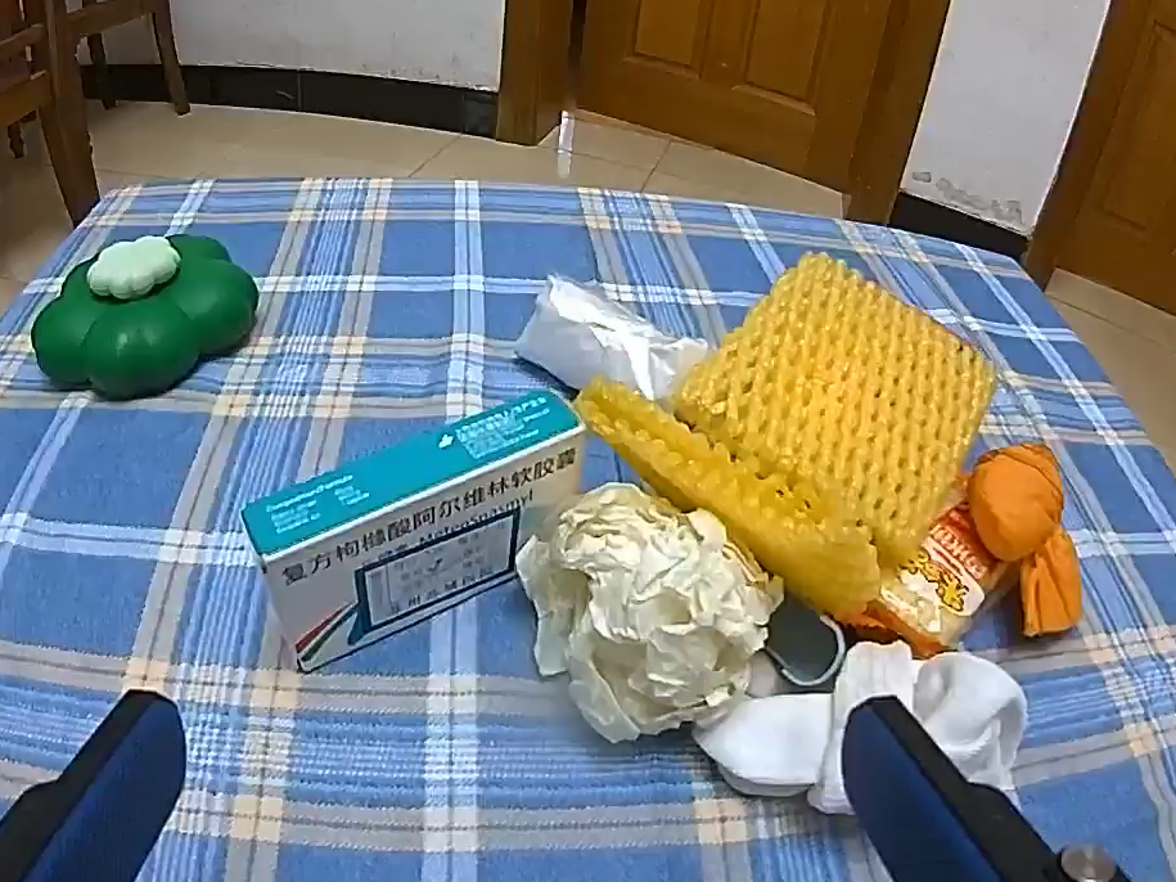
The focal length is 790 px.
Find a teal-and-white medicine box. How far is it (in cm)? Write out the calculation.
Location: (404, 522)
Edge pixels: (267, 593), (582, 457)
Apparent size = sqrt((582 - 267)^2 + (593 - 457)^2) = 343 px
True size ≈ 8.8 cm
Depth = focal length * true size / apparent size = 790 * 8.8 / 343 = 20.3 cm
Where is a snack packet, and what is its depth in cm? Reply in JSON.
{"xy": [937, 593], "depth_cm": 20.5}
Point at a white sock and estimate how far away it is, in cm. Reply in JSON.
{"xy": [798, 727], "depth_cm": 17.6}
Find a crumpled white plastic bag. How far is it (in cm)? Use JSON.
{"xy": [594, 337], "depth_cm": 27.3}
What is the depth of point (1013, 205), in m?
1.492
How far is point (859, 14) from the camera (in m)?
1.517
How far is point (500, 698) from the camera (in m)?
0.201
